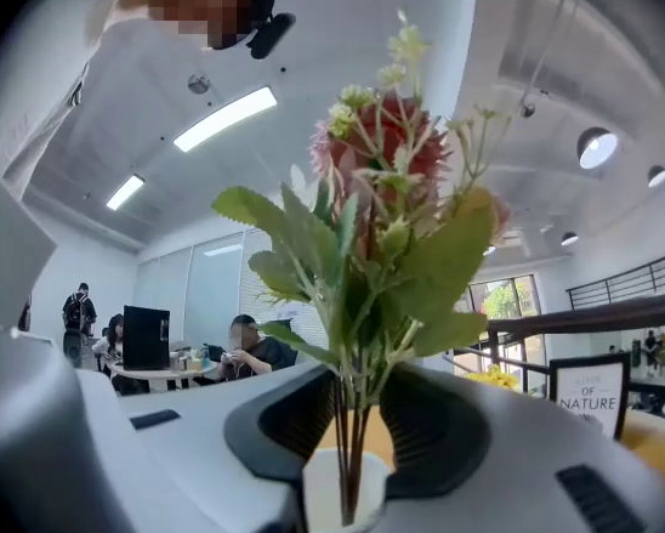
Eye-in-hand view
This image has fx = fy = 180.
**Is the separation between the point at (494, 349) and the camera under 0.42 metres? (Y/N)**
N.

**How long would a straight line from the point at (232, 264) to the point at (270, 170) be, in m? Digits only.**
1.39

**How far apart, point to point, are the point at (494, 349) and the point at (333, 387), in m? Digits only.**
1.15

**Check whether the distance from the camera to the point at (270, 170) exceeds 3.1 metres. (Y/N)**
N.

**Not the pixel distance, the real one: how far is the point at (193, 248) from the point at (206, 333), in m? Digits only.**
1.32

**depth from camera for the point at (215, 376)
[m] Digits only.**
1.22

